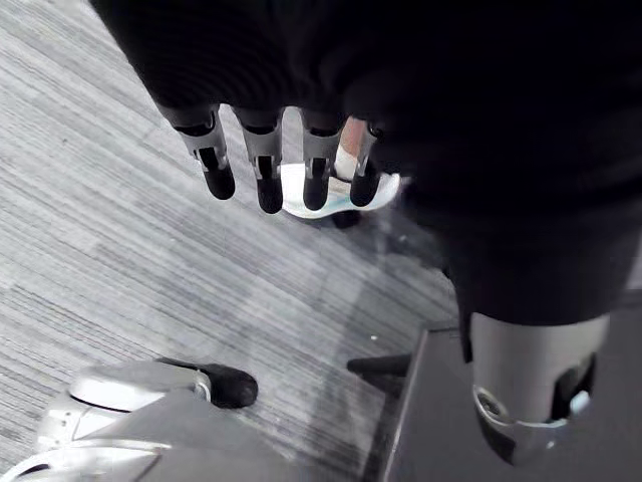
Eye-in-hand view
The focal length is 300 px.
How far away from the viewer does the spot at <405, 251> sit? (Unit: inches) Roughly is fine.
30 in
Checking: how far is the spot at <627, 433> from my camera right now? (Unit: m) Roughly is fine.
0.20 m
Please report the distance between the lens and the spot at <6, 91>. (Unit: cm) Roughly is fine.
51 cm
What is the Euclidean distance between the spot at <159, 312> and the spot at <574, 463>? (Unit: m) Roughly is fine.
0.57 m
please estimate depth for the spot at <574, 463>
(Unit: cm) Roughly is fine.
22 cm
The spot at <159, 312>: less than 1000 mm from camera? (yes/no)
yes
